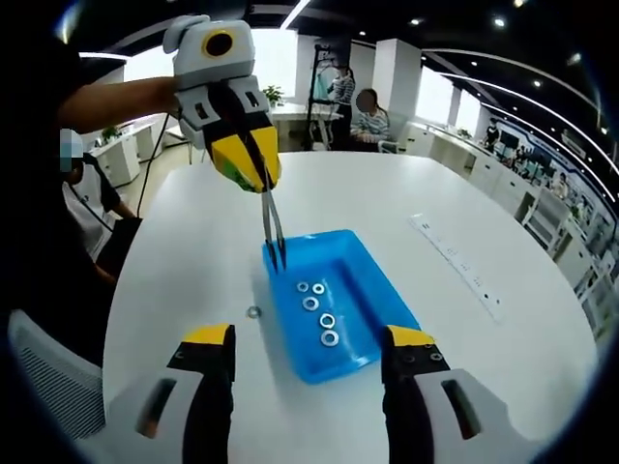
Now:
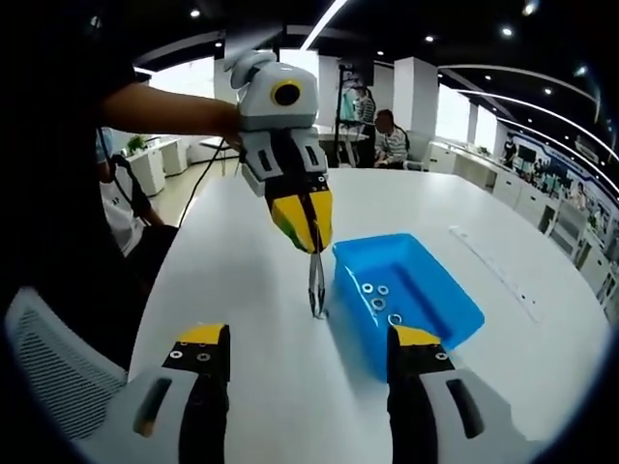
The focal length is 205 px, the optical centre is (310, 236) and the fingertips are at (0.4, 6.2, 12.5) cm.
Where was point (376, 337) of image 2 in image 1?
[302, 339]
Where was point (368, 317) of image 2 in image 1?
[297, 318]
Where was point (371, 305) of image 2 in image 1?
[303, 305]
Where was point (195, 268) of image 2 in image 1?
[155, 266]
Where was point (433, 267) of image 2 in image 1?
[371, 265]
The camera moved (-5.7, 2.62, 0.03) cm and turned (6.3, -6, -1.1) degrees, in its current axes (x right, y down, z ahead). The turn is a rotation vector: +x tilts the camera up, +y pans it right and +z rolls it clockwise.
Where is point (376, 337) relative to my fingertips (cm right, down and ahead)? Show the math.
Match in image 1: (302, 339)
Lens distortion: too large to triangulate
Depth: about 15.5 cm
Right of the camera: about 5.7 cm
Down from the camera: about 8.8 cm
Offset = (right, down, depth) - fingertips = (5.7, 8.8, 15.5) - (0.4, 6.2, 12.5) = (5.3, 2.6, 3.0) cm
Between the fingers? no
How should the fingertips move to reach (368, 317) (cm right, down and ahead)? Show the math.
Match in image 1: (297, 318)
Lens distortion: too large to triangulate
Depth: about 17.2 cm
Right of the camera: about 5.3 cm
Down from the camera: about 7.4 cm
Offset = (right, down, depth) - fingertips = (5.3, 7.4, 17.2) - (0.4, 6.2, 12.5) = (4.9, 1.2, 4.7) cm
Between the fingers? no
